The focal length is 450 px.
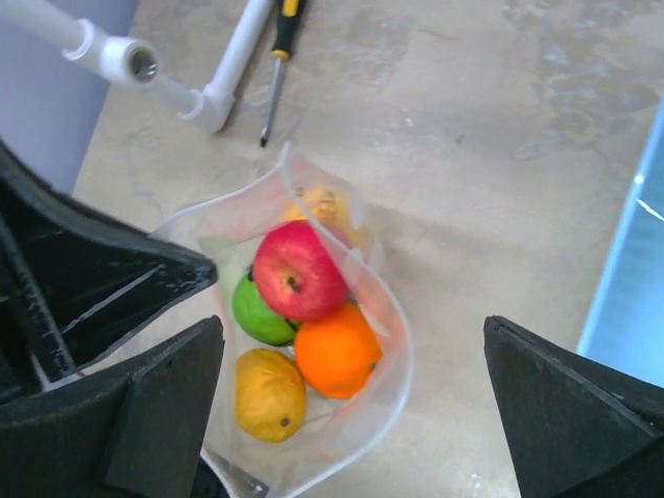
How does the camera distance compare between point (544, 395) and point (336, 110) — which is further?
point (336, 110)

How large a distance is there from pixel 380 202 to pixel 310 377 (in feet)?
0.580

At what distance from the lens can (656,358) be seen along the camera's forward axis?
318 millimetres

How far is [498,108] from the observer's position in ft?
1.303

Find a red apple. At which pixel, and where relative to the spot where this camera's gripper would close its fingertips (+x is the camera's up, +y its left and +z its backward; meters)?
(297, 273), offset (0.011, 0.030, -0.163)

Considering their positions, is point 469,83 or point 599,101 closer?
point 599,101

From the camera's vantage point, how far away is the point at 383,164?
0.435 metres

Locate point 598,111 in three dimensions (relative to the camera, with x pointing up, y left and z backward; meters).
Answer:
(0.115, -0.222, -0.362)

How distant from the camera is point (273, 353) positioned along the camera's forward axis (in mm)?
365

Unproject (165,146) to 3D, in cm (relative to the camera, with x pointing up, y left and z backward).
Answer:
(12.3, 20.0, -55.5)

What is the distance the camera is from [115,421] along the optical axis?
8.7 centimetres

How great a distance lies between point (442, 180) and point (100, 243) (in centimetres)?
30.2

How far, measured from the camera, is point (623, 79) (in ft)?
1.174

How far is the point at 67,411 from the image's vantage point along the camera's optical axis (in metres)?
0.077

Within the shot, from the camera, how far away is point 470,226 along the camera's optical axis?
392mm

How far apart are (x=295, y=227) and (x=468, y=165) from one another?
0.181 m

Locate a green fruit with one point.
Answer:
(257, 311)

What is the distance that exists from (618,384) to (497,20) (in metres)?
0.414

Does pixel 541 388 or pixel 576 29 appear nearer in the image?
pixel 541 388
